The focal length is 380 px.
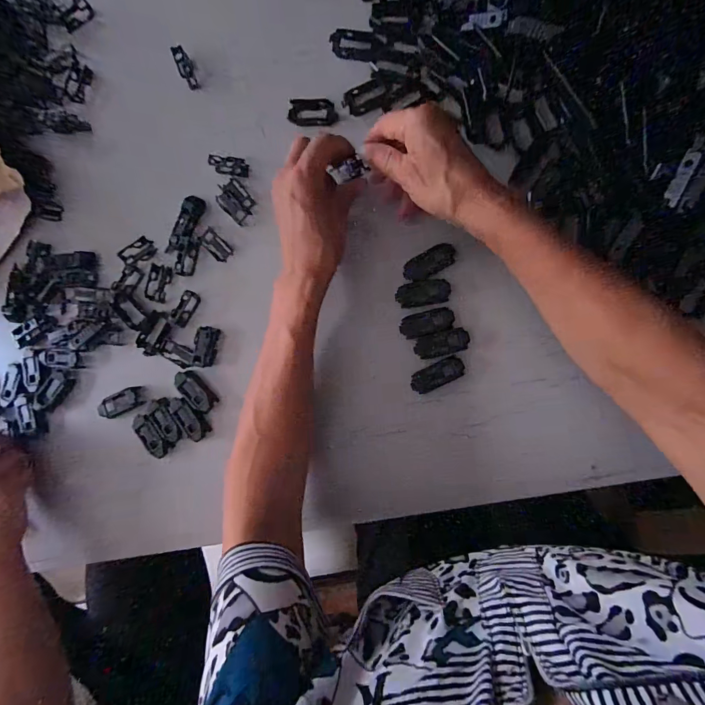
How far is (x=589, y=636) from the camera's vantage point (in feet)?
0.675

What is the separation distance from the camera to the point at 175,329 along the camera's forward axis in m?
0.407

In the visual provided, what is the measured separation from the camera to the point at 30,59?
0.442 m

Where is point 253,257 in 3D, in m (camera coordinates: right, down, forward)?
(-0.104, -0.100, 0.402)

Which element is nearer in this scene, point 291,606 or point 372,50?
point 291,606

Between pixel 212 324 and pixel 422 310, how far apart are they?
0.218 m

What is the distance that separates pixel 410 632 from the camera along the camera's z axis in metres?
0.241

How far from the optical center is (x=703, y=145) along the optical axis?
0.927ft

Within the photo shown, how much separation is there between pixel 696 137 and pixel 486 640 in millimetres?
381

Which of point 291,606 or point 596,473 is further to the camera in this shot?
point 596,473

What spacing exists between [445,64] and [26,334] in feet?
1.708

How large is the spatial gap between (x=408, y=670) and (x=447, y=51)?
0.489 m

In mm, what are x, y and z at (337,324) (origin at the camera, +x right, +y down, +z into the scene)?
(-16, -28, 378)

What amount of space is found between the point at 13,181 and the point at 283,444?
40.5cm

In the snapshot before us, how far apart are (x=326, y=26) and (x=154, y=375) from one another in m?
0.403

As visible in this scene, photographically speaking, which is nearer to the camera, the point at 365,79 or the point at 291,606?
the point at 291,606

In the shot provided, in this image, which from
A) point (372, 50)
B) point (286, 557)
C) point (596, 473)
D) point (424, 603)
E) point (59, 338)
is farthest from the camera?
point (59, 338)

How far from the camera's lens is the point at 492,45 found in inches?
13.60

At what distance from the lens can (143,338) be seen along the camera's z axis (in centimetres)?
41.0

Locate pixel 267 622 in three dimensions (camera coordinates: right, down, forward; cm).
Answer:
(-5.3, 16.7, 23.7)

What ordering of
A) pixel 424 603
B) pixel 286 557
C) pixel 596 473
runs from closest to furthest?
pixel 424 603 → pixel 286 557 → pixel 596 473

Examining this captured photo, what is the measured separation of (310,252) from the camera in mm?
320

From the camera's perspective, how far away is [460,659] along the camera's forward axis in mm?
219
